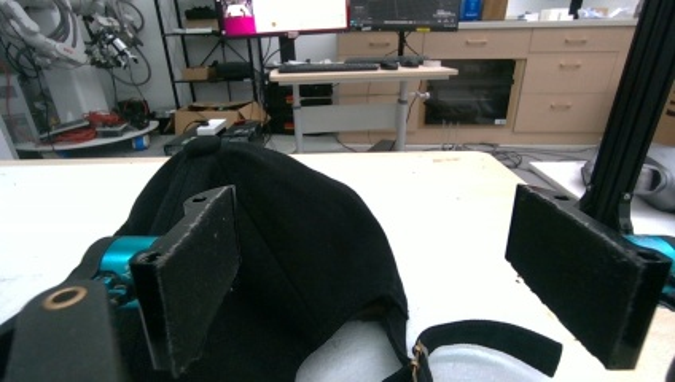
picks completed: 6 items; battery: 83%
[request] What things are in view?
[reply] Black cap, gripper jaws, tables, monitors, keyboard, drawers, robot arm.
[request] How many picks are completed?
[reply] 6 items.
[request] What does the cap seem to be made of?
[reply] Fabric.
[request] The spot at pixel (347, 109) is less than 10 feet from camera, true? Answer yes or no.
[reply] yes
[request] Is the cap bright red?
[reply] No, the cap is black.
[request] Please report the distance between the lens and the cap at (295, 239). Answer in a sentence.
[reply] The cap at (295, 239) has a depth from the camera of 0.5 feet.
